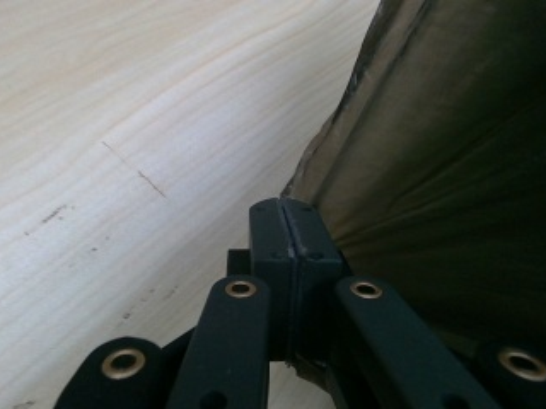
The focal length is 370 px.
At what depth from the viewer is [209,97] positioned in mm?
217

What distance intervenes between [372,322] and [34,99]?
20.4cm

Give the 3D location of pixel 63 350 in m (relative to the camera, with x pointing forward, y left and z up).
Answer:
(0.140, 0.083, -0.058)

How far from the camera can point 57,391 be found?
133 mm

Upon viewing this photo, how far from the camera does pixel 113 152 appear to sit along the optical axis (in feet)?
0.606

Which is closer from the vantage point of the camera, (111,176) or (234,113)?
(111,176)

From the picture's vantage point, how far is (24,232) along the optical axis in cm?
15.6

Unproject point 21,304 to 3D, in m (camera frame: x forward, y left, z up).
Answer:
(0.143, 0.103, -0.041)

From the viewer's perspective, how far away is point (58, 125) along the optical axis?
0.184 m

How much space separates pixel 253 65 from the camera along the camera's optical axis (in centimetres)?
23.8

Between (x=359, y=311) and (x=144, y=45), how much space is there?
218 millimetres

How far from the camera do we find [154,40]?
0.227 metres

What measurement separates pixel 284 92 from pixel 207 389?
0.208 metres

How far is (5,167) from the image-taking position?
16.6 centimetres

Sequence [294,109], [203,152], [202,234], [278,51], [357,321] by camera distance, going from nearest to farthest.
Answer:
[357,321]
[202,234]
[203,152]
[294,109]
[278,51]

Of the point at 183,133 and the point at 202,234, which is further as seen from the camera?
the point at 183,133

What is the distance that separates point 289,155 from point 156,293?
104 millimetres
